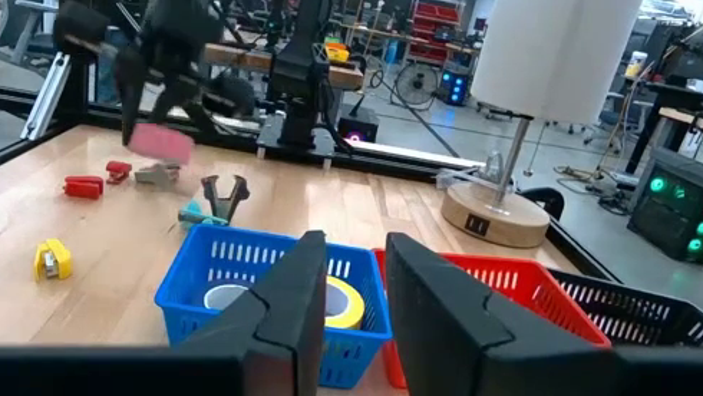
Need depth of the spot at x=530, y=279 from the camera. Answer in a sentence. The camera sees the spot at x=530, y=279 at a depth of 420 mm.
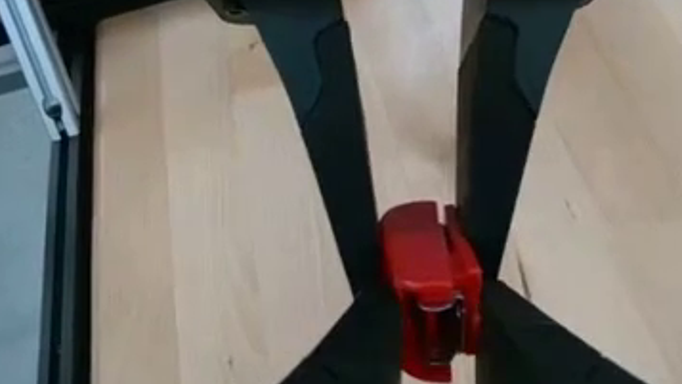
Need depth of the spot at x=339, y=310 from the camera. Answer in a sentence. The camera sees the spot at x=339, y=310 at a depth of 327 mm.
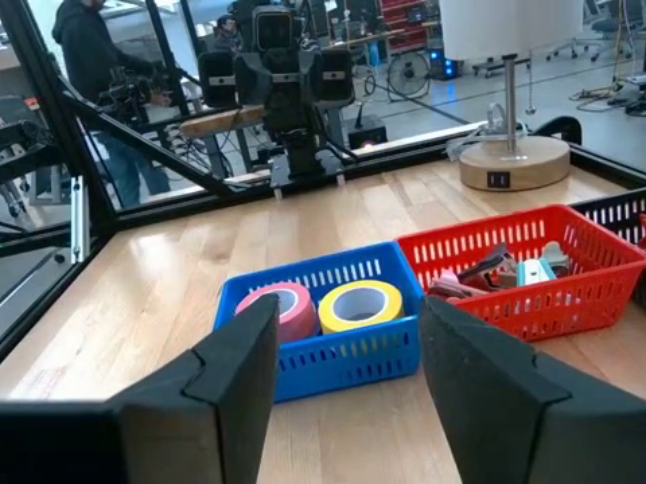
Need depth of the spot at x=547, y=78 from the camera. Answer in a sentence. The camera sees the spot at x=547, y=78 at a depth of 4649 mm.
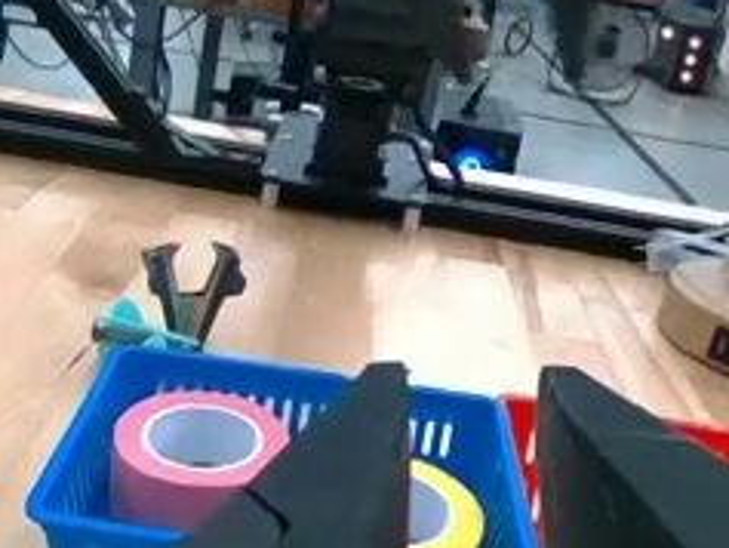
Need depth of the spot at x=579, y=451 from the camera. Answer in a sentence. The camera sees the spot at x=579, y=451 at a depth of 90 mm.
